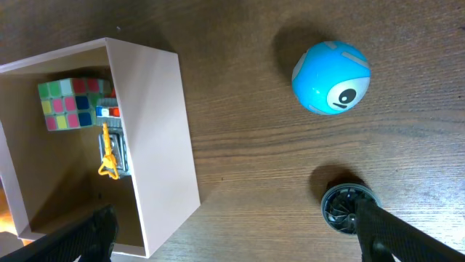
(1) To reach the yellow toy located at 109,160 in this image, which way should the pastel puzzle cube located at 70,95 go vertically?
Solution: down
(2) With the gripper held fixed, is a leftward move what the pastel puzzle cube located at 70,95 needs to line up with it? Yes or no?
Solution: no
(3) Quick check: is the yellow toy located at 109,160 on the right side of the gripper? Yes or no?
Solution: no
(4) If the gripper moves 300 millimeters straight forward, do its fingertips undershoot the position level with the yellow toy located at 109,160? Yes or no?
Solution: no
